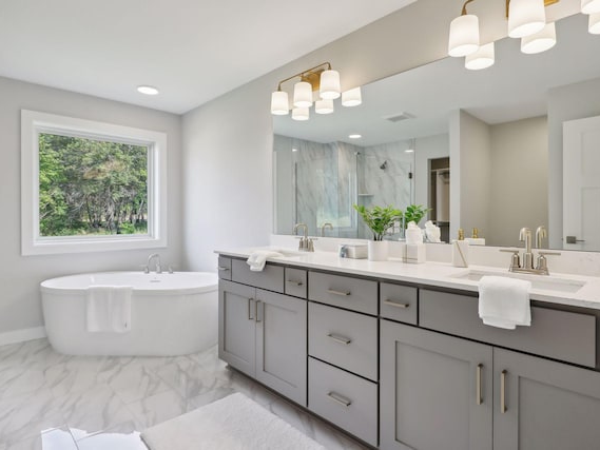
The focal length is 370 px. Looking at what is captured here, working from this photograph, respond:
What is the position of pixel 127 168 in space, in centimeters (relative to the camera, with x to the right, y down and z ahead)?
(-192, -63, 412)

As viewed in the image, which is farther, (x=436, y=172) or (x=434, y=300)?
(x=436, y=172)

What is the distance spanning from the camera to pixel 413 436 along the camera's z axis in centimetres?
153

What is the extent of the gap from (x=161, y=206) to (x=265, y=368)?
102 inches

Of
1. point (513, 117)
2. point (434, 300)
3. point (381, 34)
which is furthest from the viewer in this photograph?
point (381, 34)

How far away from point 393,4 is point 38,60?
2.67 meters

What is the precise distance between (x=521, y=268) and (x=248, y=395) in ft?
5.67

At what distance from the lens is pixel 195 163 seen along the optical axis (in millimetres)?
4080

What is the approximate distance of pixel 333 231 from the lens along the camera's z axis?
2664 millimetres

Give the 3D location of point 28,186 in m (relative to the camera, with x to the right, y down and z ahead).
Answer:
(-2.45, -0.35, 3.35)

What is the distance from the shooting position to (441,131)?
6.70ft

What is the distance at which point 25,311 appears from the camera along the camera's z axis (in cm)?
336

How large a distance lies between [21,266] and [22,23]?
2.06 m

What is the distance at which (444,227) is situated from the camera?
6.68 feet

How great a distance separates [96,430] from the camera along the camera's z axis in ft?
6.49

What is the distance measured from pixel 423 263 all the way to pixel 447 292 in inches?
22.4

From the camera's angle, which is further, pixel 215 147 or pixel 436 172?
pixel 215 147

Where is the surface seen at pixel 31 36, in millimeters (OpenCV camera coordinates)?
(-1811, -1271, 2497)

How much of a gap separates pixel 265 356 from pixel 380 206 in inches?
46.3

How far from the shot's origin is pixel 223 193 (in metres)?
3.65

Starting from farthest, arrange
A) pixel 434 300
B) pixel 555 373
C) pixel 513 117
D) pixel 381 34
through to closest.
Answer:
pixel 381 34
pixel 513 117
pixel 434 300
pixel 555 373

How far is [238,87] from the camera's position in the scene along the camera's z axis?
3.45 meters

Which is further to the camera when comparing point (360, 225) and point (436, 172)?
point (360, 225)
